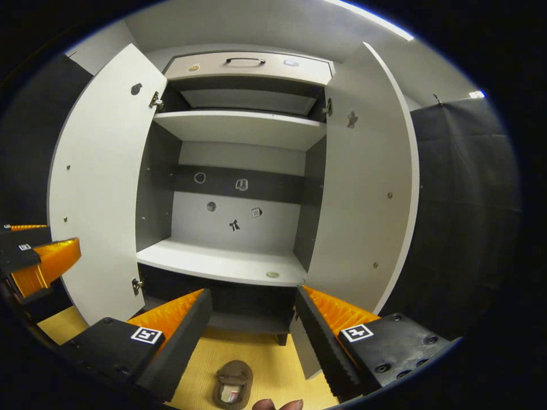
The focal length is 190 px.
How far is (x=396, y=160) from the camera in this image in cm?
17.7

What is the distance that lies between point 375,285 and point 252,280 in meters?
0.298

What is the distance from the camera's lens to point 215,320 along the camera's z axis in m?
0.404

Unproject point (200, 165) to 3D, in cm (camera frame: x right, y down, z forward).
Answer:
(-27.9, -17.6, 65.9)

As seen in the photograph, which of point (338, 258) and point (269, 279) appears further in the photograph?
point (269, 279)

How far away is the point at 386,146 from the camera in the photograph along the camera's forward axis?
0.639ft

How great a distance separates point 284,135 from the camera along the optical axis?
527mm

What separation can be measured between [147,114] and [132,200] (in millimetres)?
248

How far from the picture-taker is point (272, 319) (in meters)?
0.458

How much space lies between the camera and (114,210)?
0.272 metres

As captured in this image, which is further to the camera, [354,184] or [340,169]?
[340,169]

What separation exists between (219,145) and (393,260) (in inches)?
27.35

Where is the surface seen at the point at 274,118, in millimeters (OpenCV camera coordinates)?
(8, -243, 405)

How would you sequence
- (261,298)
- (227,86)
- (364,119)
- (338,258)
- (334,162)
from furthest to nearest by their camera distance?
(261,298) → (227,86) → (334,162) → (338,258) → (364,119)

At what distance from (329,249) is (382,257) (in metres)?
0.162

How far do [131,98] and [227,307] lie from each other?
704 millimetres

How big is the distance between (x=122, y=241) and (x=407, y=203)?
518mm

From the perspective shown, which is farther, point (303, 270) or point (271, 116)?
point (303, 270)

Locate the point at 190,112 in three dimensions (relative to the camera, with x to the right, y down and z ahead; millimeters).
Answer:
(-205, -274, 378)

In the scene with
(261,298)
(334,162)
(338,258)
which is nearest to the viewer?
(338,258)

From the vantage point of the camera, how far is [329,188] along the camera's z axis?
390 mm

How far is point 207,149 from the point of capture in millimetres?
659

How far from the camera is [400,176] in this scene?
0.564ft
